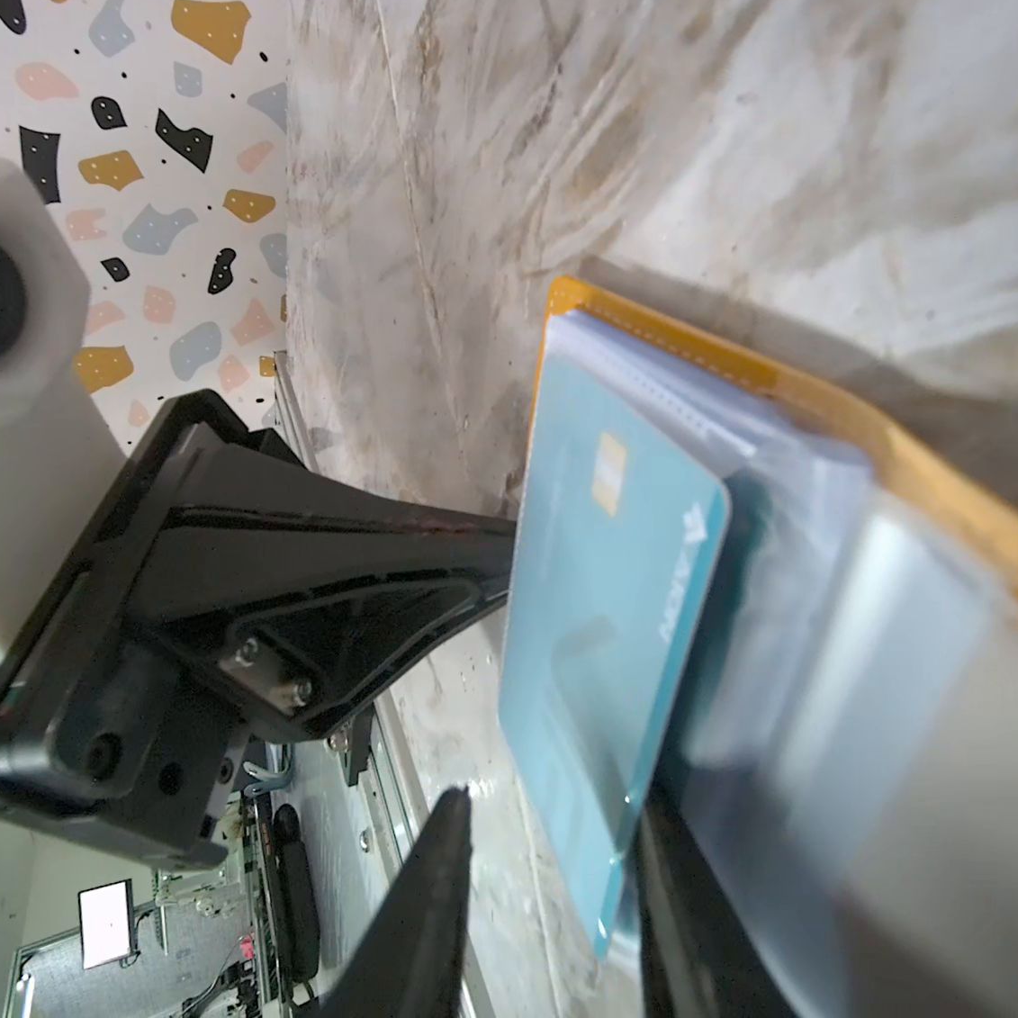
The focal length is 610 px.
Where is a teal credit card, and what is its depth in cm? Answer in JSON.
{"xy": [622, 525], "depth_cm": 9.0}
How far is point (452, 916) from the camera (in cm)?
7.5
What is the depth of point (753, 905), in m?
0.081
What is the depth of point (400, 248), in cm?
23.5
